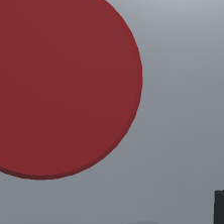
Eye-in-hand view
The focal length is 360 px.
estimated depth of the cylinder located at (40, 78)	2.3 in.
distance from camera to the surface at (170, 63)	6.1 in.
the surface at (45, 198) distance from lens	6.0 in.
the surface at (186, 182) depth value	6.5 in.
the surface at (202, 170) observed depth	6.5 in.
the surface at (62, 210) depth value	6.1 in.
